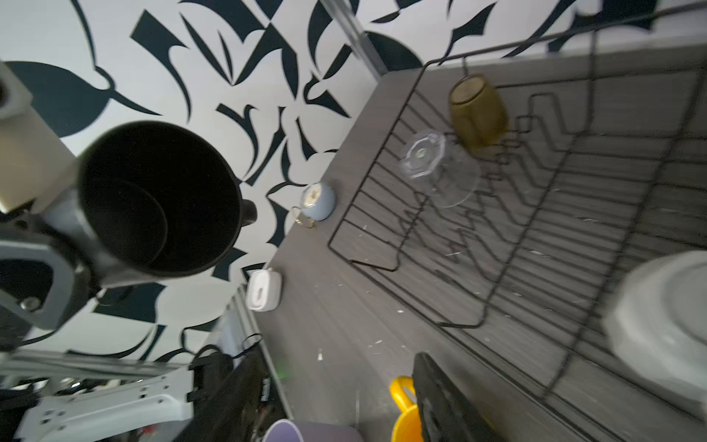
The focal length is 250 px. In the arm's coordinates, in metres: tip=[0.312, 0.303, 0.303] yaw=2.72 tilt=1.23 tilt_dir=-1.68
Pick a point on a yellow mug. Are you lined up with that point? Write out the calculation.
Yellow mug: pixel (477, 109)
Where the gripper would land if lowered vertically: (505, 400)
Gap right in the picture ≈ 0.099 m (measured in the arm's xy plane; from this camera angle, the point appears left of the landing spot)
Gap up in the picture ≈ 0.299 m
Picture right, in the arm's axes = (cos(yaw), sin(yaw)) = (cos(2.72), sin(2.72)) = (-0.912, 0.409)
Picture up, in the arm's axes = (-sin(yaw), cos(yaw)) = (-0.409, -0.912)
Move = gap right * picture right + gap up * picture up = 0.099 * (-0.912, 0.409) + 0.299 * (-0.409, -0.912) = (-0.213, -0.232) m
Goal = tip + move = (0.312, 0.303) + (-0.213, -0.232) = (0.099, 0.071) m
Distance to move = sqrt((-0.213)^2 + (-0.232)^2) = 0.315 m
Lined up (within 0.02 m)? 0.315 >= 0.02, so no
